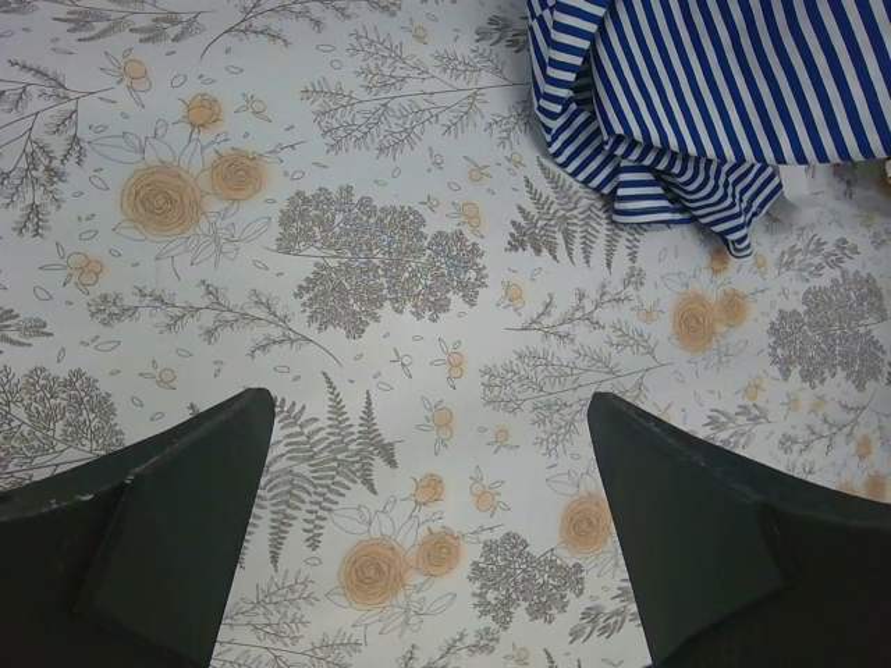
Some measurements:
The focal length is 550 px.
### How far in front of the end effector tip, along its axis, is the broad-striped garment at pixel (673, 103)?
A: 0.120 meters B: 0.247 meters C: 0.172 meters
B

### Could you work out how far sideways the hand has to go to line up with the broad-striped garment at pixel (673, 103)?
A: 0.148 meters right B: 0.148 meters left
A

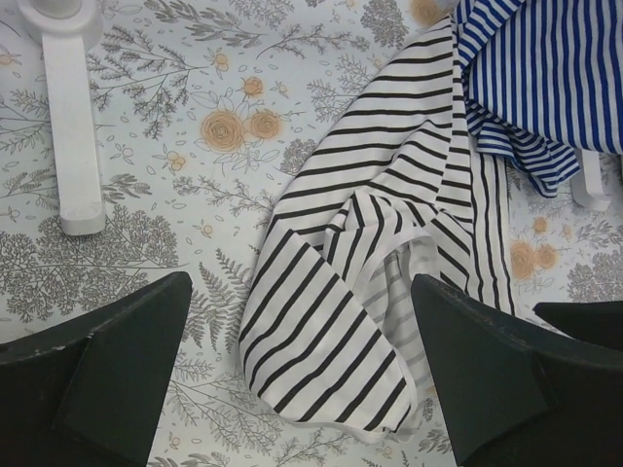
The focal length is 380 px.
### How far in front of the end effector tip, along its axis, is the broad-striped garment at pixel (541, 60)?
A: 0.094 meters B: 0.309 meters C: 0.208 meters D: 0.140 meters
B

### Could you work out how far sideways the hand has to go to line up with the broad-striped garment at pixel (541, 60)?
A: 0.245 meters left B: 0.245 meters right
B

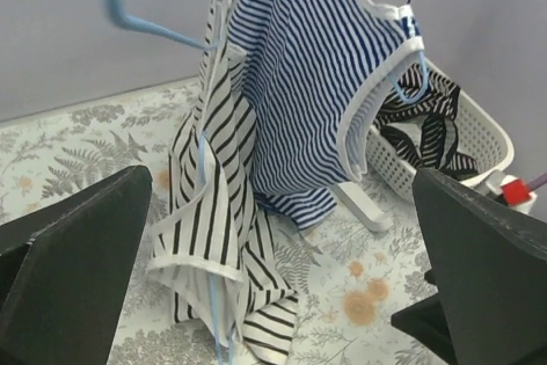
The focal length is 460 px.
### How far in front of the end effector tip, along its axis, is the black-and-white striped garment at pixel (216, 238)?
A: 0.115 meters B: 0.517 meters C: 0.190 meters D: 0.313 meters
A

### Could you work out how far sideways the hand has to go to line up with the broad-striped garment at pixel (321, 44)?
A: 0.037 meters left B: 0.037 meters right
B

